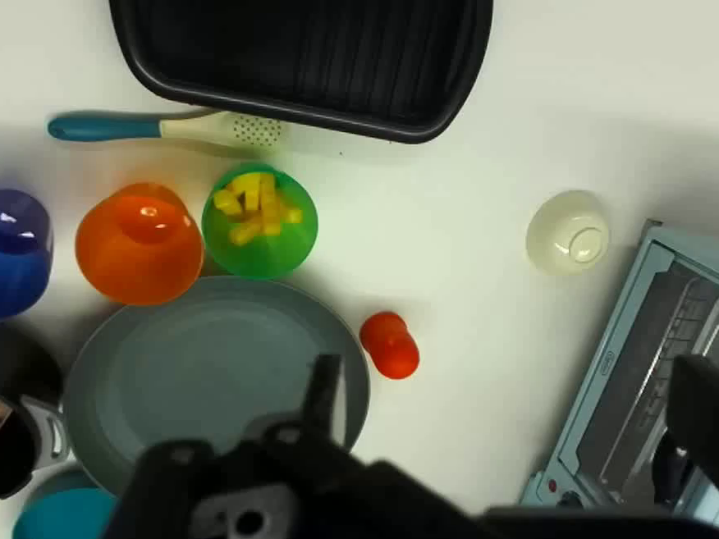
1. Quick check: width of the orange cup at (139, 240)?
The orange cup at (139, 240) is roughly 3.2 inches across.
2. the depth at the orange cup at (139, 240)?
The scene depth at the orange cup at (139, 240) is 16.8 inches.
